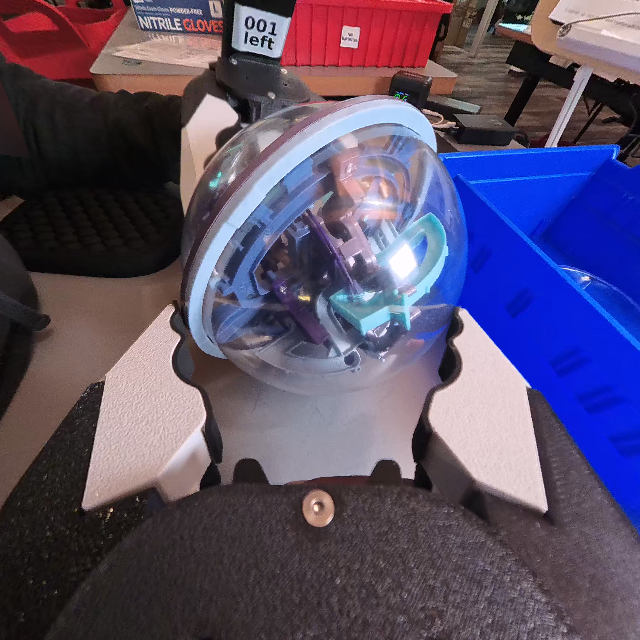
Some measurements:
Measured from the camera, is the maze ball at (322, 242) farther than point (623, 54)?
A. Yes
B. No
B.
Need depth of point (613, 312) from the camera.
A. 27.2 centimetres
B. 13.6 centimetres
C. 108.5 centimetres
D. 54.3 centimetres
A.
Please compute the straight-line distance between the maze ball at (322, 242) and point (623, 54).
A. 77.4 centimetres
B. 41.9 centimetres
B.
